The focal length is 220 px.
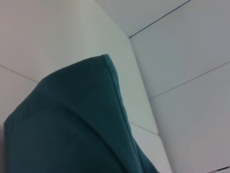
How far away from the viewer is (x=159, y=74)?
110.6cm

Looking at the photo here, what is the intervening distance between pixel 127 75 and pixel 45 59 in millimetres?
498

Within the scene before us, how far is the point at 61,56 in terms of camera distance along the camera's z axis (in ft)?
1.86

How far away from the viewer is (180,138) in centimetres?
96.2

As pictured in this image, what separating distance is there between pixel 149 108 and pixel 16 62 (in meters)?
0.71

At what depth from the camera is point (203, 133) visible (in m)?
0.92

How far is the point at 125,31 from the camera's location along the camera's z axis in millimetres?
1213

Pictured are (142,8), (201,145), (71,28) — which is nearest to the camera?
(71,28)

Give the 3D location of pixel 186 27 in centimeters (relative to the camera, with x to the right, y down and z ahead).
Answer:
(36.7, -29.8, 109.0)

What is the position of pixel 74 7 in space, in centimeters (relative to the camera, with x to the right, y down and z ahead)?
(-13.3, -28.2, 77.8)

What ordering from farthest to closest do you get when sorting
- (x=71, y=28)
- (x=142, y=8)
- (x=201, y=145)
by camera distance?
(x=142, y=8) → (x=201, y=145) → (x=71, y=28)

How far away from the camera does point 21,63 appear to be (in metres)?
0.43

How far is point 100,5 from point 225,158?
83.8 centimetres

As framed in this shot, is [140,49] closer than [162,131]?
No

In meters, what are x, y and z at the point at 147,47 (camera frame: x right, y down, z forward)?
(0.187, -0.218, 1.188)

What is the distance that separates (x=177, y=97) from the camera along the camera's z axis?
102.2 cm

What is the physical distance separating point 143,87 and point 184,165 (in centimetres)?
39.6

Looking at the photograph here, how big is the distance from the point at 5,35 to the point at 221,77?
84.8 centimetres

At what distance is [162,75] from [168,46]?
0.16 meters

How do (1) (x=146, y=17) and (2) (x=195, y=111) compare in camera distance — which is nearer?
(2) (x=195, y=111)

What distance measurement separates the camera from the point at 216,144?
34.59 inches

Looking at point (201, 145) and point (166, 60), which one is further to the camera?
point (166, 60)

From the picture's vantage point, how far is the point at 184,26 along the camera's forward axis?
1.10 meters
